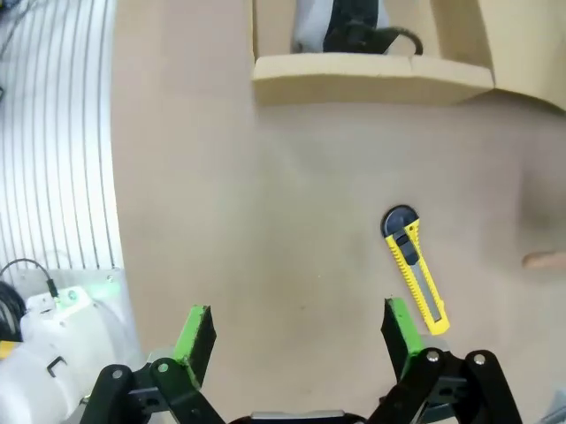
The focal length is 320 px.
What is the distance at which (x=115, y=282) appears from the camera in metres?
0.43

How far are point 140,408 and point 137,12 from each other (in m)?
0.35

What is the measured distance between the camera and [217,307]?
0.30 metres

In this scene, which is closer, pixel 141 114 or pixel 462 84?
pixel 462 84

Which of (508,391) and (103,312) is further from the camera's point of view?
(103,312)

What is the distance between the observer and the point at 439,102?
0.26 meters

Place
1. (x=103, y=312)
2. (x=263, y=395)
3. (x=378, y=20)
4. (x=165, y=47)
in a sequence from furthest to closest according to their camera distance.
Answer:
(x=103, y=312) → (x=263, y=395) → (x=165, y=47) → (x=378, y=20)

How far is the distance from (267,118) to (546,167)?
323 mm

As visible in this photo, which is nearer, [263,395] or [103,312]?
[263,395]

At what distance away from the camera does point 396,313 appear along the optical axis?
0.12 meters

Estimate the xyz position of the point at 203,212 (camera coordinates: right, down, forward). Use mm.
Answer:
(-73, -6, 288)

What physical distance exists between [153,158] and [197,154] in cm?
4.5

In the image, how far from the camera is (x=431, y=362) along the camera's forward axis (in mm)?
88

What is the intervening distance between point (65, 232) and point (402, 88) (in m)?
0.51

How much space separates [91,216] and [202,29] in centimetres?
32.7

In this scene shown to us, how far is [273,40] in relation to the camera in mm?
267

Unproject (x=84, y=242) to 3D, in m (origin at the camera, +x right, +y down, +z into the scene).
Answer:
(-0.312, 0.038, 0.434)

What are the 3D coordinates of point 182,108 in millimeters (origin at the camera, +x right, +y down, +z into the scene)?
(-93, -104, 276)

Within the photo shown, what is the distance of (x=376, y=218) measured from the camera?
286mm

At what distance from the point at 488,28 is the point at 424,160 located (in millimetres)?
140

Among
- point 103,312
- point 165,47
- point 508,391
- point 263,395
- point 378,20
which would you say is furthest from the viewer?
point 103,312

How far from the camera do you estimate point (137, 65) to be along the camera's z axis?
270mm

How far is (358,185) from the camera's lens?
11.14 inches
